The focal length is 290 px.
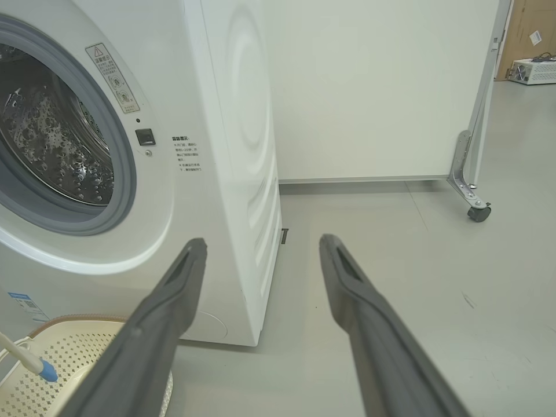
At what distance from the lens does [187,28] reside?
0.274 m

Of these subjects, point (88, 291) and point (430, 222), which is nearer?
point (88, 291)

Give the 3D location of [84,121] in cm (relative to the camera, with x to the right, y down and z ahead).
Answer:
(-44.9, -20.3, 63.9)

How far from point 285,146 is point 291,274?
431 mm

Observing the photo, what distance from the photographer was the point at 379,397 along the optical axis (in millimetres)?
61

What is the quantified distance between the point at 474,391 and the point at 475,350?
8.7cm

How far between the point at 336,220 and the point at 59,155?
76.8cm

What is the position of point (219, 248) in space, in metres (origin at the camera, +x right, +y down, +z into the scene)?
(-0.087, 0.061, 0.429)

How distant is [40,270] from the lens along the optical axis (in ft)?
1.744

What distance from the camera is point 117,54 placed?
309 mm

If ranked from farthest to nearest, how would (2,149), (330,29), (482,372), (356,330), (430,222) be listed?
(430,222) > (330,29) > (482,372) > (2,149) > (356,330)

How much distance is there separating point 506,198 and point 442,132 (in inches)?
12.64

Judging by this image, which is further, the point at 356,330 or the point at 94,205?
the point at 94,205

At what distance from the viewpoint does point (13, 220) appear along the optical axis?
0.493 metres

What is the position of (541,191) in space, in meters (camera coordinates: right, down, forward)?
(0.895, -0.056, 0.987)

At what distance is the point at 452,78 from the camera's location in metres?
0.844

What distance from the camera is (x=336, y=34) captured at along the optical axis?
2.594 feet

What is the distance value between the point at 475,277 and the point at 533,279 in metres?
0.131

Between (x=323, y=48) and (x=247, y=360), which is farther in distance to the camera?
(x=323, y=48)

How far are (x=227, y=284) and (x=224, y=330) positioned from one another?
138mm

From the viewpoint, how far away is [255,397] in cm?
51.9

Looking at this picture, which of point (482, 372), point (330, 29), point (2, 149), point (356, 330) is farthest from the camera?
point (330, 29)

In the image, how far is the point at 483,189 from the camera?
40.66 inches
